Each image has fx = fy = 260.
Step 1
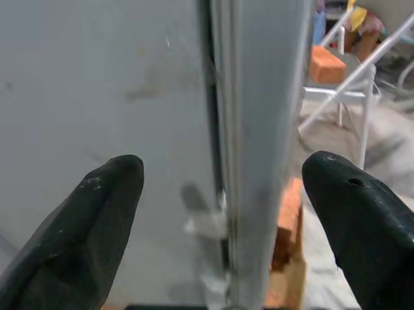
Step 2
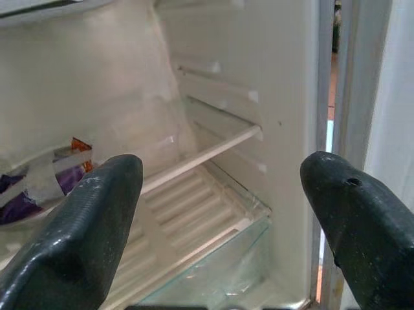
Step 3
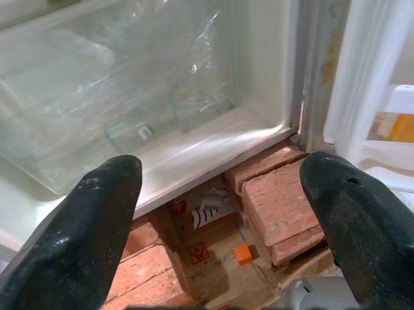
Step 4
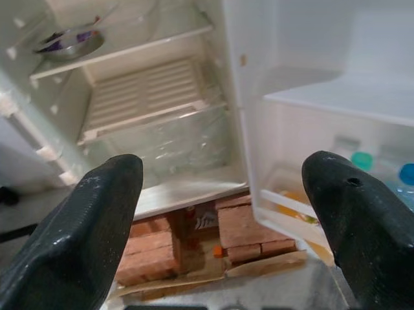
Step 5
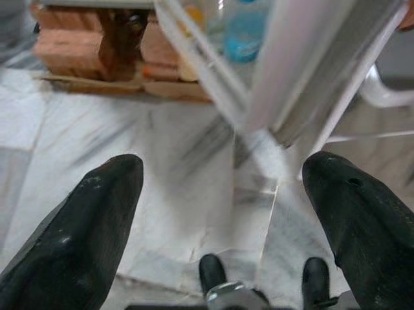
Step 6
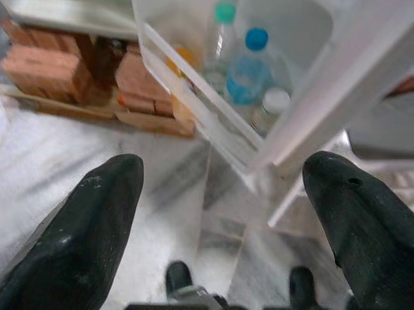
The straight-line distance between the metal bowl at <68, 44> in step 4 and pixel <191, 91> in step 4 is twenty-nine centimetres.
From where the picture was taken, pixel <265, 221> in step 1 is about twenty centimetres away.
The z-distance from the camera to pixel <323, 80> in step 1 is ninety-two centimetres.
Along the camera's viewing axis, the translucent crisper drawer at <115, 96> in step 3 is thirty-five centimetres out.
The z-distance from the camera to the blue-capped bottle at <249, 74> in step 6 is thirty-eight centimetres.
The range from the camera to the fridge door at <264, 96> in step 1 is thirteen centimetres.
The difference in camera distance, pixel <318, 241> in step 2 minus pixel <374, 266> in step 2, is thirty-three centimetres.
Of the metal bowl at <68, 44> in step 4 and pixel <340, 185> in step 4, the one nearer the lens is pixel <340, 185> in step 4.
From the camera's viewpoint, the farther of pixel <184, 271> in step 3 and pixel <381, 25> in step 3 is pixel <184, 271> in step 3.
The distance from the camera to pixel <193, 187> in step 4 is seventy-eight centimetres.
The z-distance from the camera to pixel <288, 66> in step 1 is twelve centimetres.
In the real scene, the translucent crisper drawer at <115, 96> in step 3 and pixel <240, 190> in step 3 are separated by twenty-four centimetres, point to point.
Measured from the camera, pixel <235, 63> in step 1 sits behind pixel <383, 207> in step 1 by five centimetres.
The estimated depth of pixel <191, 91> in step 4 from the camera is sixty-eight centimetres.
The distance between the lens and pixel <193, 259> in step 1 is twenty-eight centimetres.
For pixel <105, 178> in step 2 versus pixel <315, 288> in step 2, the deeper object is pixel <315, 288> in step 2.
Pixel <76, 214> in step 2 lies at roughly six centimetres from the camera.
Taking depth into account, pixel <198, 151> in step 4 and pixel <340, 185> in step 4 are seventy centimetres apart.
